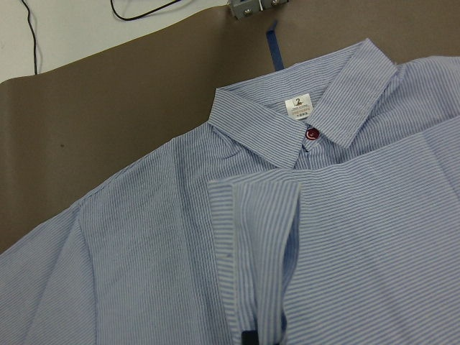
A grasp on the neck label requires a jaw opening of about 2.7 cm.
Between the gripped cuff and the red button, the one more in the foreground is the gripped cuff.
